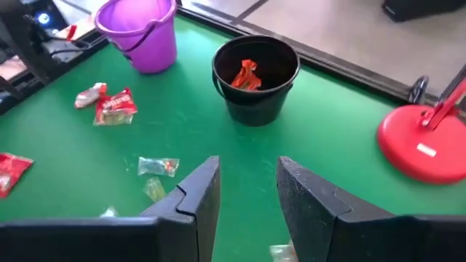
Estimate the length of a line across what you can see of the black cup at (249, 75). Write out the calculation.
Real size ≈ 14.3 cm
Edges: (213, 58), (286, 94)
Size in the image = √((286 − 213)² + (94 − 58)²) = 81 px
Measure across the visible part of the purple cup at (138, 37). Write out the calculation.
Real size ≈ 13.4 cm
Edges: (107, 37), (175, 37)
Size in the image = 175 − 107 = 68 px
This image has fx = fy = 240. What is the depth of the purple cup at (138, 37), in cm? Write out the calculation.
Distance = focal length × real size ÷ size in the image = 240 × 13.4 ÷ 68 = 47.3 cm
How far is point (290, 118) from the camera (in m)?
0.47
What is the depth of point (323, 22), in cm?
203.7
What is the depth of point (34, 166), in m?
0.45
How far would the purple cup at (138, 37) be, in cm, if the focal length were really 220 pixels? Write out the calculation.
Distance = focal length × real size ÷ size in the image = 220 × 13.4 ÷ 68 = 43.4 cm
